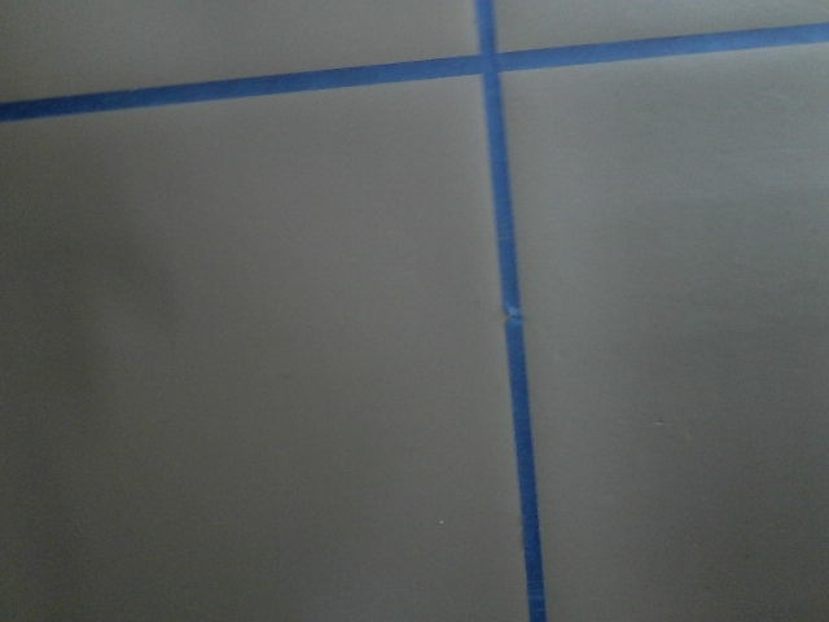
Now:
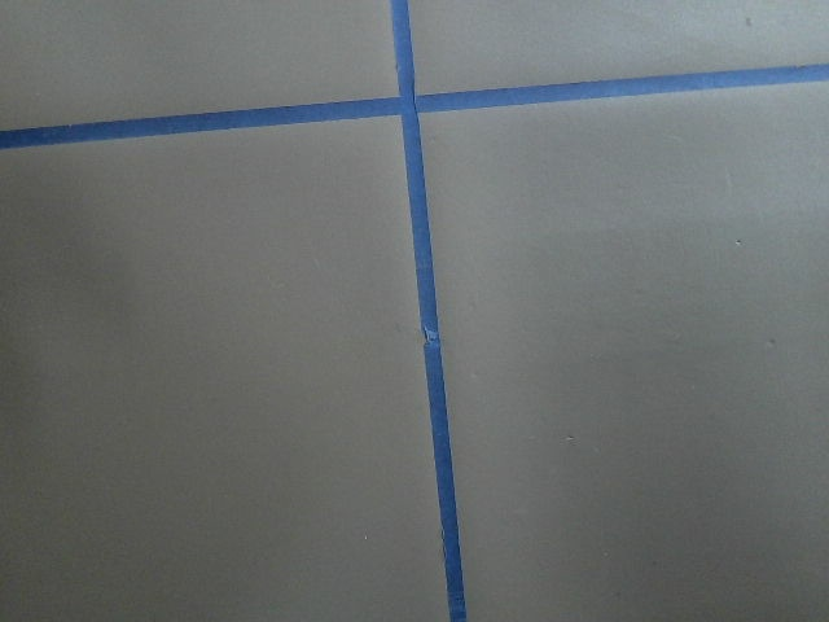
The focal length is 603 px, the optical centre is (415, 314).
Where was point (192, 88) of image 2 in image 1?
[259, 49]
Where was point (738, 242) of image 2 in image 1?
out of view
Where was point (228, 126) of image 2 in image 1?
[297, 89]
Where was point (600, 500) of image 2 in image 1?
[690, 488]
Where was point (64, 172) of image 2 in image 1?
[126, 141]
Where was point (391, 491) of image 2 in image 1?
[469, 477]
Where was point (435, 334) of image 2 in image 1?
[517, 311]
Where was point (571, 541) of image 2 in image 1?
[659, 530]
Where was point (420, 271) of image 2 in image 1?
[501, 244]
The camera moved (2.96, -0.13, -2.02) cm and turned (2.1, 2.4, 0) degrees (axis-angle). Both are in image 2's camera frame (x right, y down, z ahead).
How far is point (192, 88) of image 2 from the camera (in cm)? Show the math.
Match in image 1: (259, 49)
Lens distortion: small
Corrected for the turn = (259, 49) rotated by (-2.1, -2.4, 0) degrees = (234, 72)
Disparity in x = 234 − 192 = 42 px
Pixels from centre = 234 − 415 = -181 px
Depth = (focal length × move right − pixels from centre × move ahead) ÷ disparity = (603 × 2.96 − (-181) × (-2.02)) ÷ 42 = (1784.88 − 365.62) ÷ 42 = 1419.26 ÷ 42 = 33.8 cm
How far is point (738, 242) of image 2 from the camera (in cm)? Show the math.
Match in image 1: out of view, so can't triangulate
Depth by eye ≈ 36.0 cm
